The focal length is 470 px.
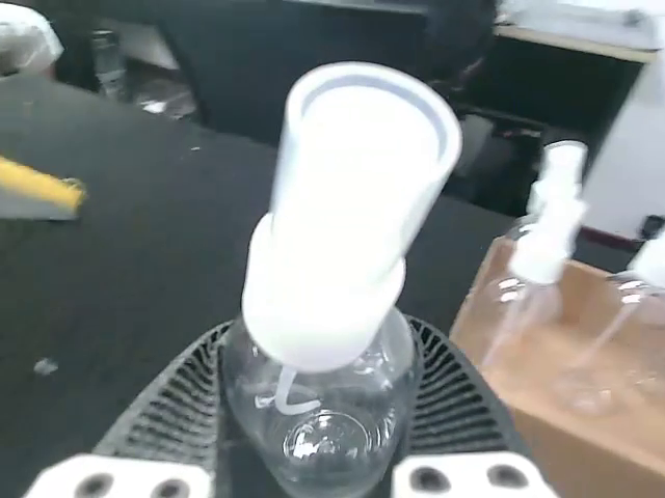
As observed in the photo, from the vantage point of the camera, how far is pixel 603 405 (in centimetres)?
31.2

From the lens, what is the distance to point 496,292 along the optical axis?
11.02 inches

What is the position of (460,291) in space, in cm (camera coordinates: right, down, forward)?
(11.0, 3.9, 38.9)

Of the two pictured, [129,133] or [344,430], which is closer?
[344,430]

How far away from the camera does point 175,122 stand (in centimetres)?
61.5

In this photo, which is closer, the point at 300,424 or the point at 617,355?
the point at 300,424

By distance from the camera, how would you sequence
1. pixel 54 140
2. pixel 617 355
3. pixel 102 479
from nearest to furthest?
1. pixel 102 479
2. pixel 617 355
3. pixel 54 140

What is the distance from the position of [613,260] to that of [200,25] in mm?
661

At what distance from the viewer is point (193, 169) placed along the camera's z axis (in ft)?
1.704

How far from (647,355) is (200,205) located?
0.391 m

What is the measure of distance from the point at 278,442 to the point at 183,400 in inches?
1.06

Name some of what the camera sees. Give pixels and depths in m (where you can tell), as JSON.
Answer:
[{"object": "pale ledge", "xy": [582, 35]}, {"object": "white wall", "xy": [646, 157], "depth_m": 1.694}]

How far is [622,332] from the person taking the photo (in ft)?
1.157

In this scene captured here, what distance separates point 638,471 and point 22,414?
33.2 centimetres

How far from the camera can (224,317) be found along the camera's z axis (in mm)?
344

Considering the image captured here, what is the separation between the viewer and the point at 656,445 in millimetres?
288

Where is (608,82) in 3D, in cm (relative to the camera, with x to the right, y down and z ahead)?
(81.0, -46.6, 136.1)

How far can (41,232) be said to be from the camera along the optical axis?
41.9cm
